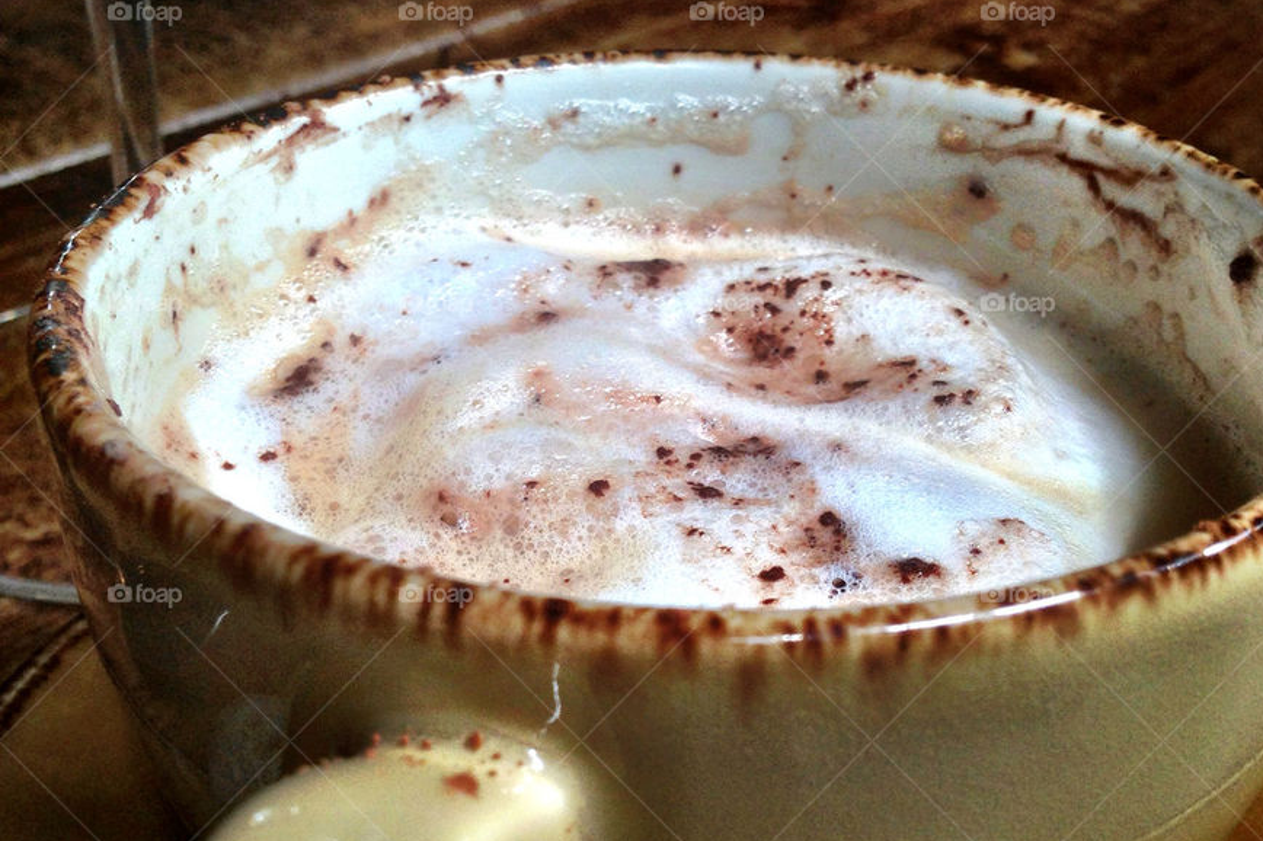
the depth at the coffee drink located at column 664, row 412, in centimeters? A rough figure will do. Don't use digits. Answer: Twenty-three centimetres
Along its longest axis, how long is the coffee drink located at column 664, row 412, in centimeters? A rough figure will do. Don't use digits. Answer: Nine centimetres
